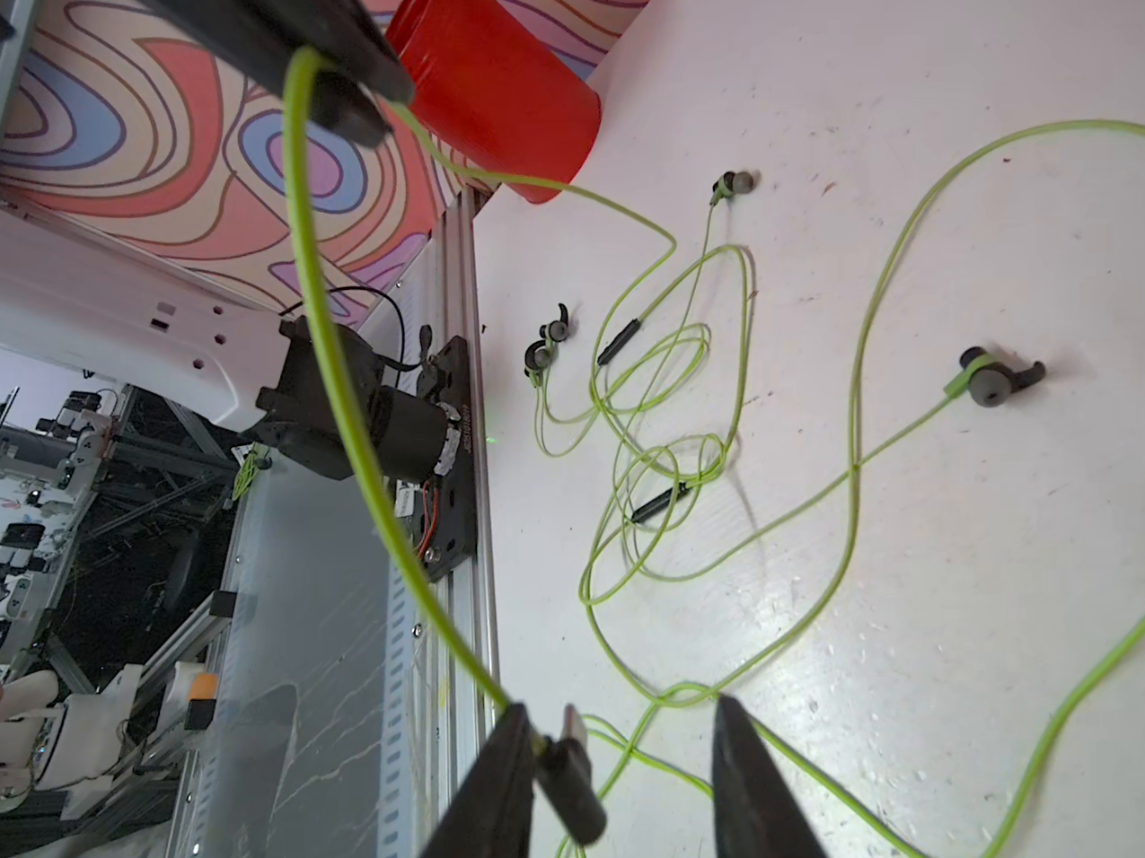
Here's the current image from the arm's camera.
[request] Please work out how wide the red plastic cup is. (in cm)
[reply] 10.3 centimeters, roughly.
